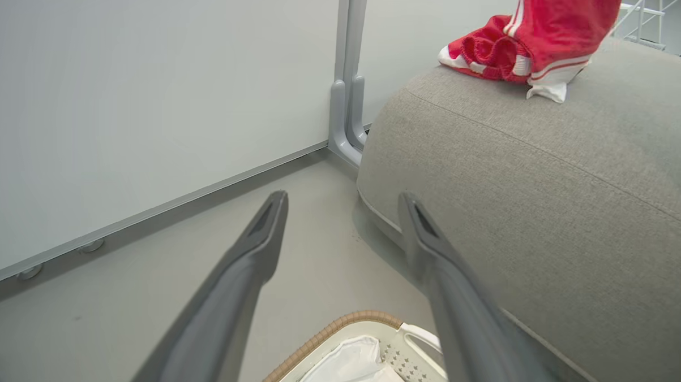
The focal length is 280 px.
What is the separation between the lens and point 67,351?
15.36 inches

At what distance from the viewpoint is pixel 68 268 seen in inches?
19.58

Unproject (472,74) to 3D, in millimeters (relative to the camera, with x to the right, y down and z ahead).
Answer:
(199, -176, 422)

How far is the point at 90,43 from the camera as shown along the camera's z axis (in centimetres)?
36.3

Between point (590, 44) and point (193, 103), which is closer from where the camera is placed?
point (590, 44)

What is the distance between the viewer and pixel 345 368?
35.0 cm

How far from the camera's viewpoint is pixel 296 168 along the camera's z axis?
2.648 feet

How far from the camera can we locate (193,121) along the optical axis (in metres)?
0.514

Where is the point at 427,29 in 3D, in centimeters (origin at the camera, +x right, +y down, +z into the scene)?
(25.1, -46.7, 81.3)

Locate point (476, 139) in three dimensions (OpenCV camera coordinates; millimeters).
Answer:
(175, -66, 358)

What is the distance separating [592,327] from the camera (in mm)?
298

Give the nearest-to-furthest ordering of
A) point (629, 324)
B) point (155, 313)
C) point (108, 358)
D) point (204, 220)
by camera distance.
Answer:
1. point (629, 324)
2. point (108, 358)
3. point (155, 313)
4. point (204, 220)

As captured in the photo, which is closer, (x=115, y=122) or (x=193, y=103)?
(x=115, y=122)

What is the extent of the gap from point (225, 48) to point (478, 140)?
44.2cm

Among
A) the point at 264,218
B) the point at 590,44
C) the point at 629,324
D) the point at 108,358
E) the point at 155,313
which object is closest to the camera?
the point at 264,218

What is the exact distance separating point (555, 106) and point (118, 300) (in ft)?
2.457

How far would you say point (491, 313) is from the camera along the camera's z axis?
67mm

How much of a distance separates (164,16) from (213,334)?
20.13 inches

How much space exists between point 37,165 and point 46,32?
19.2 centimetres

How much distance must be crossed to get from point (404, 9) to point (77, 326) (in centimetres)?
96.6

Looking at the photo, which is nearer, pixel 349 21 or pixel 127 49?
pixel 127 49

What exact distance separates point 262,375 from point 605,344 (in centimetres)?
44.7

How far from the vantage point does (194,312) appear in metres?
0.063
